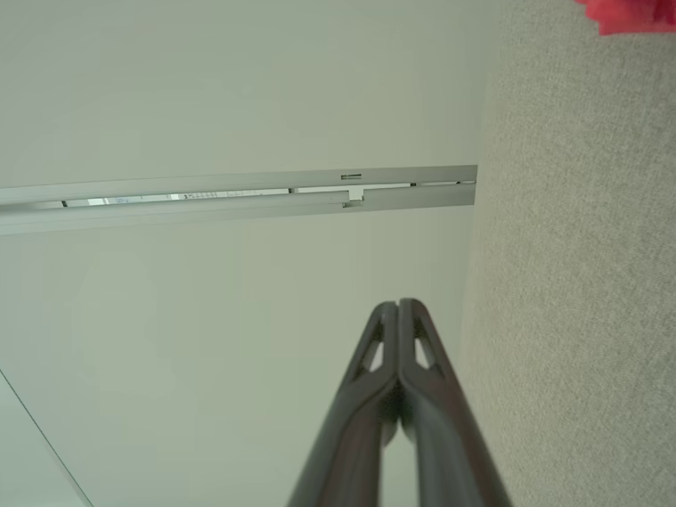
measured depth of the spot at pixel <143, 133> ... 733 millimeters
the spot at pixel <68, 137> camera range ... 733 millimeters
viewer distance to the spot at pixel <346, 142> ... 749 millimeters
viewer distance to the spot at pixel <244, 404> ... 1009 millimeters
